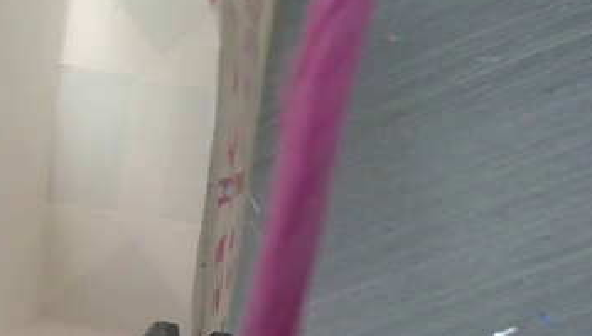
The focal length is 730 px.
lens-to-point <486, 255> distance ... 40 centimetres
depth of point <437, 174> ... 40 centimetres
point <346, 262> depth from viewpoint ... 40 centimetres
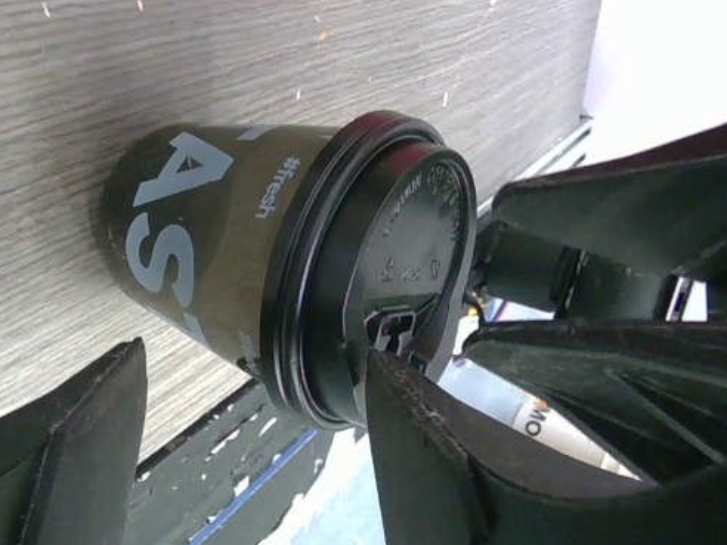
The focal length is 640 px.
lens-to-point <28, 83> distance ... 17 centimetres
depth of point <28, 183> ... 18 centimetres
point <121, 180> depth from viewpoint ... 20 centimetres
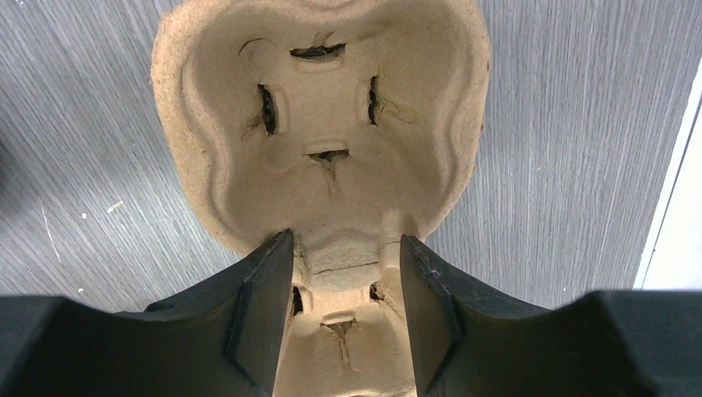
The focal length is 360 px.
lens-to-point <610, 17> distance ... 20 centimetres
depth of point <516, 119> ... 22 centimetres
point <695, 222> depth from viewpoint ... 29 centimetres
